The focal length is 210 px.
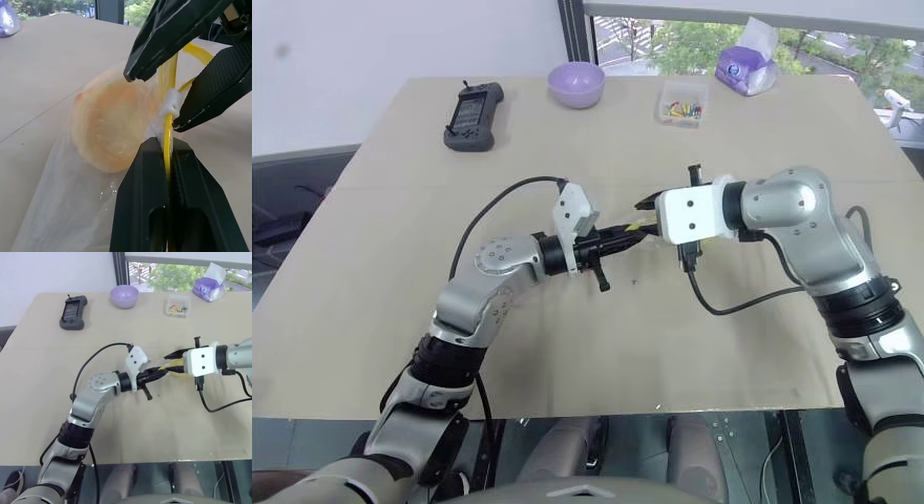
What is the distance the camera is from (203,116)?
0.269ft

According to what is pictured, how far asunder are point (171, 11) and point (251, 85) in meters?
0.05

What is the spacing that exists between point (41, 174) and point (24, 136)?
2.11 inches

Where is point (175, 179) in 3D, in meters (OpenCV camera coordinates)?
(0.015, 0.017, 0.064)

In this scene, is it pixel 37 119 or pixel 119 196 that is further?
pixel 37 119

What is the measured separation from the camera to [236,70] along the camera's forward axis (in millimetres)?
84

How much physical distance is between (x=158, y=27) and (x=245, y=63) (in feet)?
0.15

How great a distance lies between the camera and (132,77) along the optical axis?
75mm

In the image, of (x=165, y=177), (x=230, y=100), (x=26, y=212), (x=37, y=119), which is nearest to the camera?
(x=165, y=177)

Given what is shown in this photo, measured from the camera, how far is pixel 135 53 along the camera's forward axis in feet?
0.24

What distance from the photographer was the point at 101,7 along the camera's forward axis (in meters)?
1.09

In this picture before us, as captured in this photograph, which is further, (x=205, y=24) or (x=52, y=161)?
(x=52, y=161)

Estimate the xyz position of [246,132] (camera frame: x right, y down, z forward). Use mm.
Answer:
(138, 8, 227)

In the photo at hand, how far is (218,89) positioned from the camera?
0.08m

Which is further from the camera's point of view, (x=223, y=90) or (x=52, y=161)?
(x=52, y=161)

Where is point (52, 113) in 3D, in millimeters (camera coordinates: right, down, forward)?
(-82, -14, 235)

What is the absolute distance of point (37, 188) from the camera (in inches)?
6.42

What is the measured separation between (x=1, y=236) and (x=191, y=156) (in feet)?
0.43

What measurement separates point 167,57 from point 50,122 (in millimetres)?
179

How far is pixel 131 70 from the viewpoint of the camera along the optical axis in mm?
73

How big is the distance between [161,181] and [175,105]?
37 mm

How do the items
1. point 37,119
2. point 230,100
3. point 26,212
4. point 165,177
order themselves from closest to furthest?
1. point 165,177
2. point 230,100
3. point 26,212
4. point 37,119

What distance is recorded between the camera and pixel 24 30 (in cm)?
51.1
